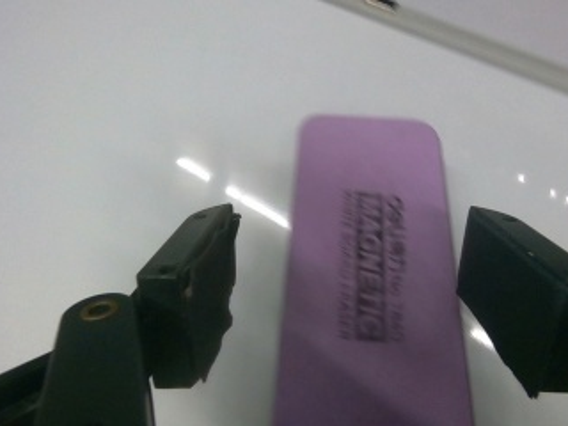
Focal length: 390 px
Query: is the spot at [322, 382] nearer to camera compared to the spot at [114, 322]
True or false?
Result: false
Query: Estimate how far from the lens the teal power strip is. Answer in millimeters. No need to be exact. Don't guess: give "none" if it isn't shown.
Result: none
